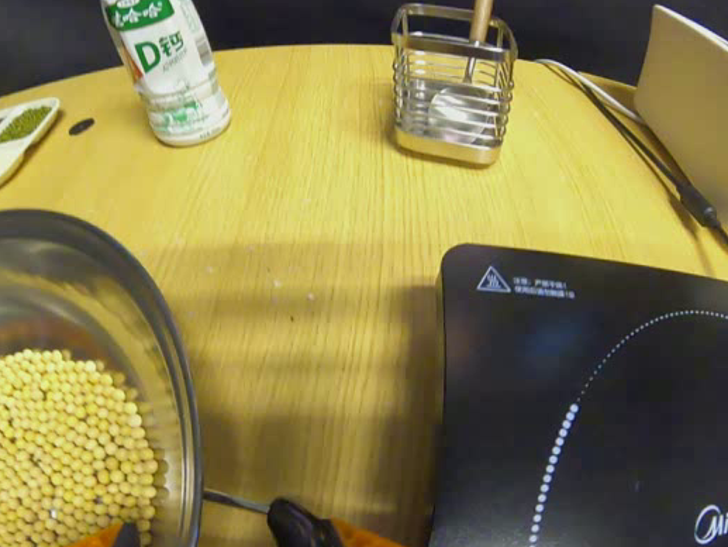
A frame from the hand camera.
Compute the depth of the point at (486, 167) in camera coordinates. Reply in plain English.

Looking through the camera, the point at (486, 167) is about 31.4 centimeters away.

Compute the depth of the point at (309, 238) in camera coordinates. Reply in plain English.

Looking through the camera, the point at (309, 238) is about 26.6 centimeters away.

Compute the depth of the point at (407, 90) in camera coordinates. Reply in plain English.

Looking through the camera, the point at (407, 90) is about 28.4 centimeters away.

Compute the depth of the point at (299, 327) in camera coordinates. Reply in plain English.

Looking through the camera, the point at (299, 327) is about 22.6 centimeters away.

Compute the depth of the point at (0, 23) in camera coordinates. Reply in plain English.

Looking through the camera, the point at (0, 23) is about 39.0 centimeters away.

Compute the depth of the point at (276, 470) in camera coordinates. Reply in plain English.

Looking through the camera, the point at (276, 470) is about 17.7 centimeters away.

